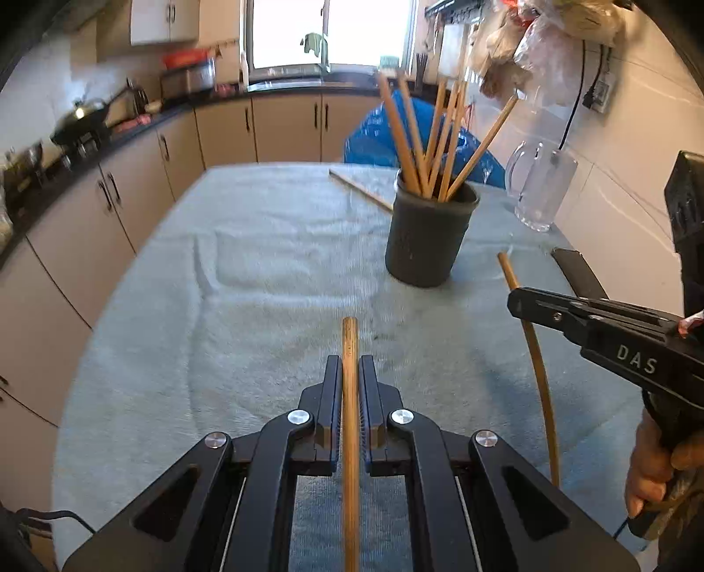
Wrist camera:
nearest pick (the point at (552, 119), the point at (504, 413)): point at (504, 413)
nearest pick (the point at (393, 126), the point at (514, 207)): point at (393, 126)
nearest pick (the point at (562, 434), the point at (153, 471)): point at (153, 471)
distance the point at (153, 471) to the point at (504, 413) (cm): 29.1
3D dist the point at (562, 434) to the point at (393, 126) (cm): 33.6
